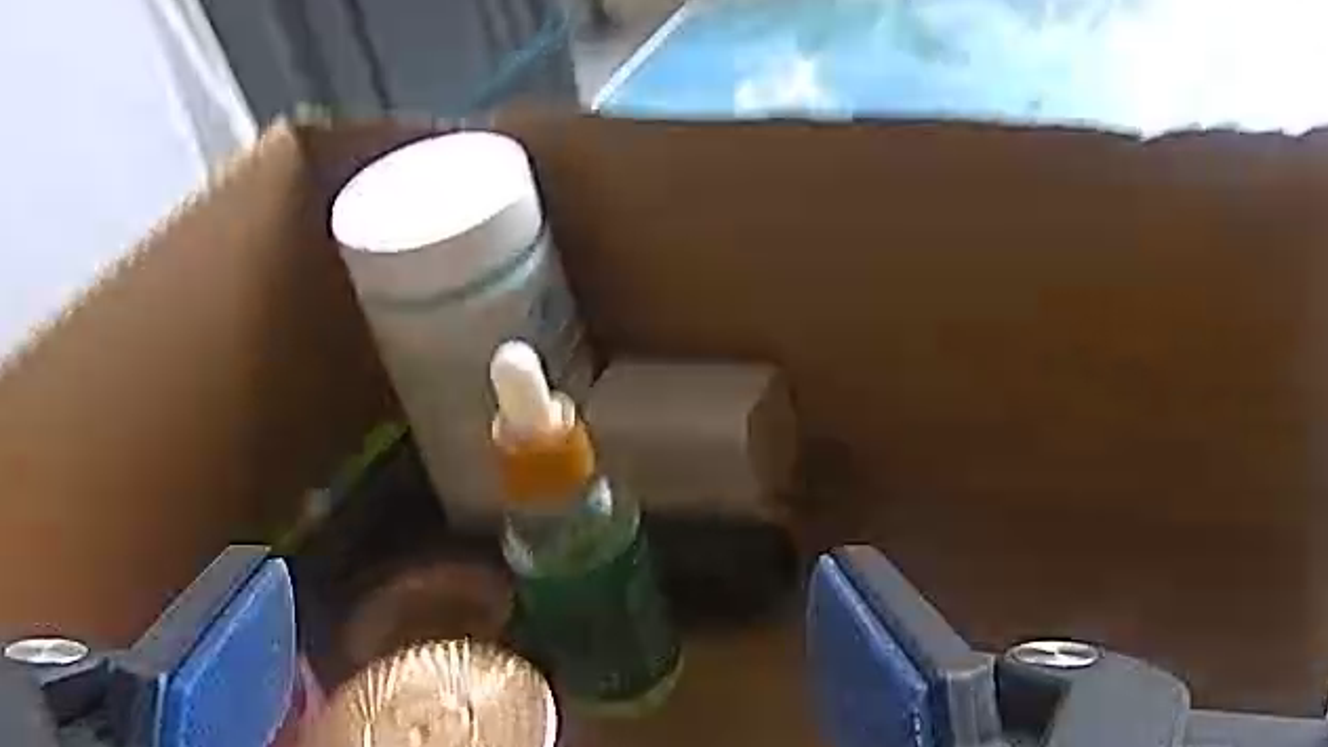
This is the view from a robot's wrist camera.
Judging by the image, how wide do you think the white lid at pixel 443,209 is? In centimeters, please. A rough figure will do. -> Close to 5 cm.
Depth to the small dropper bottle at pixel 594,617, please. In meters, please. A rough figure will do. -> Maybe 0.37 m.
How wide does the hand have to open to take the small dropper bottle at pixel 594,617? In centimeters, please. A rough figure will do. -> I'd estimate 3 cm.
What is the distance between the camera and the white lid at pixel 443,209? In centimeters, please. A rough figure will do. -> Looks like 40 cm.
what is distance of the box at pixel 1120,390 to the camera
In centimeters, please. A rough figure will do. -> 38 cm.
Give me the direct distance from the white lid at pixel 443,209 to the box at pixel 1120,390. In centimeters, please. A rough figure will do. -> It's about 18 cm.
